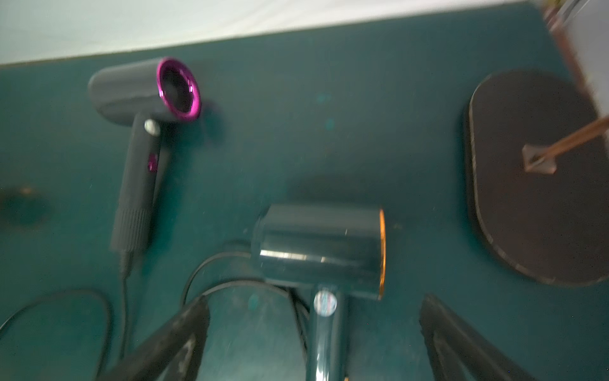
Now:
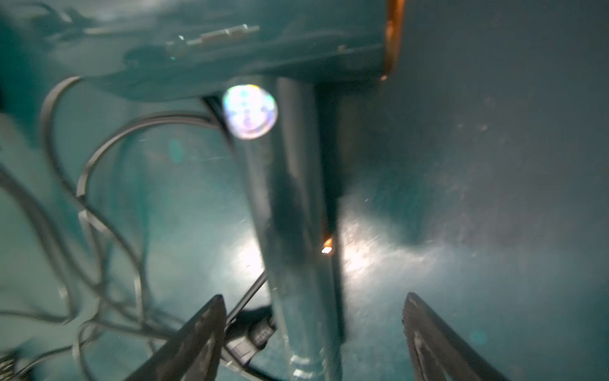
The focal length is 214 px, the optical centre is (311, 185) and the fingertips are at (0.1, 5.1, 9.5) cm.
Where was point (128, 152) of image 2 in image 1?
[220, 296]
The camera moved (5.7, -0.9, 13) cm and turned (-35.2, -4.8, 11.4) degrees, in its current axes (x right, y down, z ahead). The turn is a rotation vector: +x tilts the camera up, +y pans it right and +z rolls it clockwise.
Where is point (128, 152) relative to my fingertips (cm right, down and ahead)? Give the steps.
Same point in image 1: (220, 296)
Lens distortion: small
Corrected for the turn = (220, 296) rotated by (35.2, 4.8, -11.4) degrees = (258, 167)
Disparity in x = 258 − 128 = 130 px
Pixels from centre = 258 − 311 = -53 px
Depth = (focal length × move right − pixels from centre × move ahead) ÷ disparity = (214 × 5.7 − (-53) × 13) ÷ 130 = (1219.8 − (-689)) ÷ 130 = 1908.8 ÷ 130 = 14.7 cm
Right of the camera ≈ -12.6 cm
Down from the camera ≈ -2.1 cm
Offset = (right, down, depth) − fingertips = (-12.6, -2.1, 14.7) − (0.1, 5.1, 9.5) = (-12.7, -7.2, 5.2) cm
Is that point where the fingertips would close? no
